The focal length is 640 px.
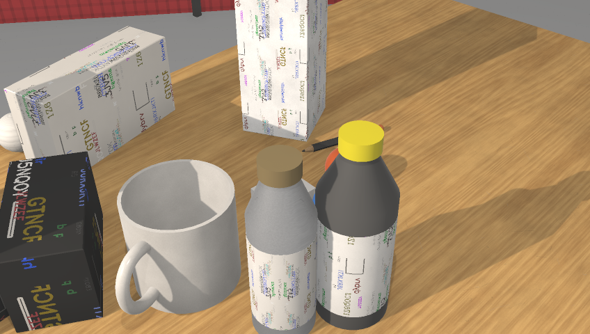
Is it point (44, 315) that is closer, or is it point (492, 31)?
point (44, 315)

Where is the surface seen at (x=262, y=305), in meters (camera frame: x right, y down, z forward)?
(-0.024, 0.102, 0.467)

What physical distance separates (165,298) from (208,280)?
0.037 meters

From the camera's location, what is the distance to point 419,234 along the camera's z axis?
0.581m

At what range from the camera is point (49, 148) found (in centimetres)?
62.4

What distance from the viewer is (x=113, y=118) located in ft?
2.206

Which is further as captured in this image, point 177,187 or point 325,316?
point 177,187

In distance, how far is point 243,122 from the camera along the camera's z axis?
714 mm

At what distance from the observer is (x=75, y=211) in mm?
496

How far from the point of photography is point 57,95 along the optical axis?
60.0 centimetres

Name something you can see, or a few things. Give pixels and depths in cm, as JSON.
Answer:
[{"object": "bottle", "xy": [355, 229], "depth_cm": 43.3}, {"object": "box", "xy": [51, 242], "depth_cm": 46.7}]

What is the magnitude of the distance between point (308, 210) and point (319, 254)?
5.4 centimetres

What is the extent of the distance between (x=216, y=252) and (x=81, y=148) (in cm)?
23.9

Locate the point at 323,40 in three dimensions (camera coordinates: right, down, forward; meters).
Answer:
(0.031, -0.137, 0.691)

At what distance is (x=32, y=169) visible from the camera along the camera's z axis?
0.540 metres

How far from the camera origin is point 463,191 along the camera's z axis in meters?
0.631

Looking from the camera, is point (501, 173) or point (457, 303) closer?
point (457, 303)

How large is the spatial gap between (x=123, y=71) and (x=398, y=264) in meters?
0.343
